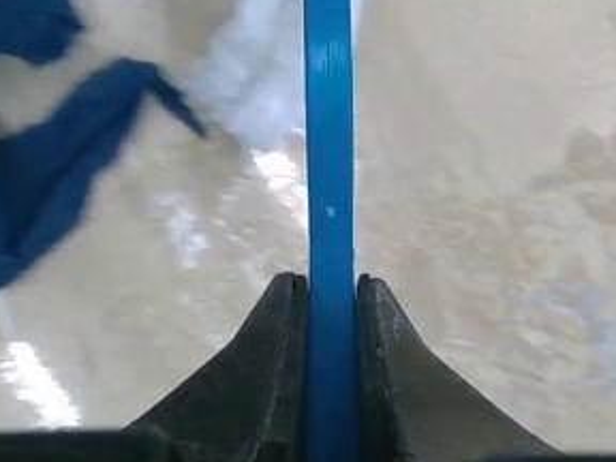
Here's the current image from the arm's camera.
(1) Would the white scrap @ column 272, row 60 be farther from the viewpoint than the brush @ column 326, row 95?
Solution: yep
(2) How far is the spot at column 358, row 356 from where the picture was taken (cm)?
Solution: 11.3 cm
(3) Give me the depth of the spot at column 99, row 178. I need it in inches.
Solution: 11.0 in
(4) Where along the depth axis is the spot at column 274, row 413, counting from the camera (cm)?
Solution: 8.7 cm
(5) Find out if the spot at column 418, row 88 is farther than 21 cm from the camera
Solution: yep
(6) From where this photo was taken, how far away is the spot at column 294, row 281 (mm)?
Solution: 143 mm
